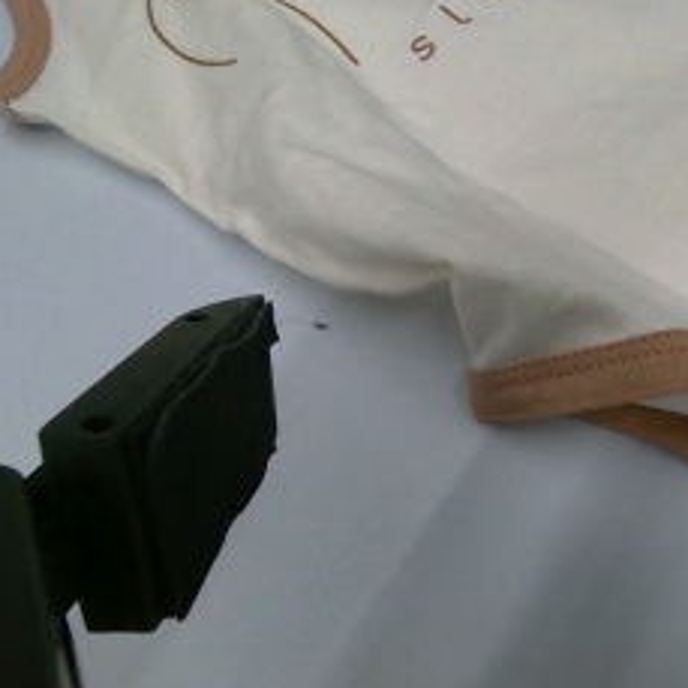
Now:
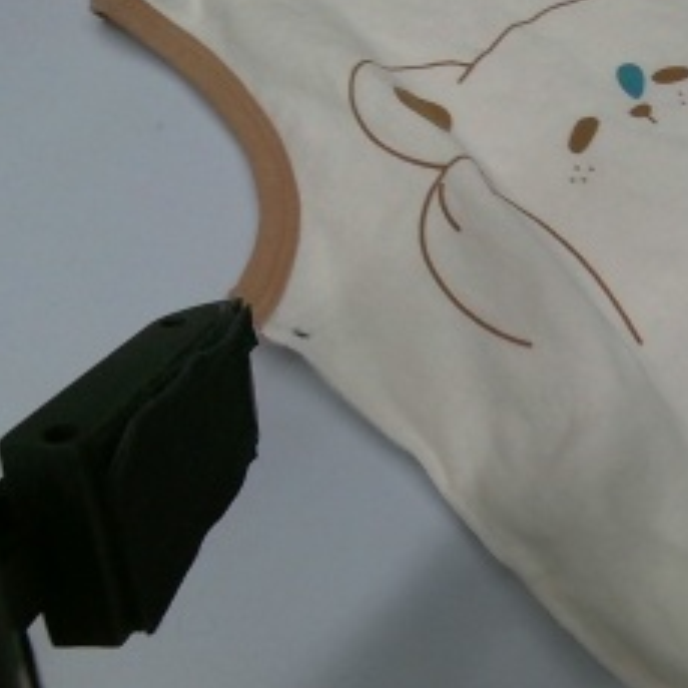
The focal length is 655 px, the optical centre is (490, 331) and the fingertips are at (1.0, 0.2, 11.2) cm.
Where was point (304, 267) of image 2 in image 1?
[59, 64]
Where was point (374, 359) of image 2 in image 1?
[118, 115]
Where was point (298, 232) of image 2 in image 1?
[51, 39]
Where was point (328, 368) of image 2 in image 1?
[83, 132]
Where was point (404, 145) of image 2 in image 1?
out of view
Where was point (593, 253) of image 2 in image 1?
[303, 0]
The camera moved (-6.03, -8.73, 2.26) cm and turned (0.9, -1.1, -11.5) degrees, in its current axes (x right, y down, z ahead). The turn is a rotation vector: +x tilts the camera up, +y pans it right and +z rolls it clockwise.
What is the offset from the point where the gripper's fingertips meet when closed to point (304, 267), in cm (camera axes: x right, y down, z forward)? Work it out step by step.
Same point in image 1: (59, 64)
Lens distortion: small
Corrected for the turn = (59, 64) rotated by (-0.9, 1.1, 11.5) degrees = (139, 1)
Parallax in y = 1 - 267 = -266 px
Pixels from centre = 1 - 331 = -330 px
Depth = (focal length · move down - pixels from centre · move ahead) / parallax = (655 · (-8.73) - (-330) · 2.26) / (-266) = (-5718.15 - (-745.8)) / (-266) = -4972.35 / (-266) = 18.7 cm
Right of the camera = (x - centre x) · depth / focal length = (304 - 490) · 18.7 / 655 = -5.3 cm
Down from the camera = (y - centre y) · depth / focal length = (267 - 331) · 18.7 / 655 = -1.8 cm
Offset = (right, down, depth) - fingertips = (-5.3, -1.8, 18.7) - (1.0, 0.2, 11.2) = (-6.3, -2.0, 7.5) cm
Would closing now pinch that exact spot? no
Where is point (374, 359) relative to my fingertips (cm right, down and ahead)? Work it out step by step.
Same point in image 1: (118, 115)
Lens distortion: small
Corrected for the turn = (118, 115) rotated by (-0.9, 1.1, 11.5) degrees = (185, 61)
Parallax in y = 61 - 359 = -298 px
Pixels from centre = 61 - 331 = -270 px
Depth = (focal length · move down - pixels from centre · move ahead) / parallax = (655 · (-8.73) - (-270) · 2.26) / (-298) = (-5718.15 - (-610.2)) / (-298) = -5107.95 / (-298) = 17.1 cm
Right of the camera = (x - centre x) · depth / focal length = (374 - 490) · 17.1 / 655 = -3.0 cm
Down from the camera = (y - centre y) · depth / focal length = (359 - 331) · 17.1 / 655 = 0.7 cm
Offset = (right, down, depth) - fingertips = (-3.0, 0.7, 17.1) - (1.0, 0.2, 11.2) = (-4.0, 0.5, 5.9) cm
Would closing now pinch that exact spot? no
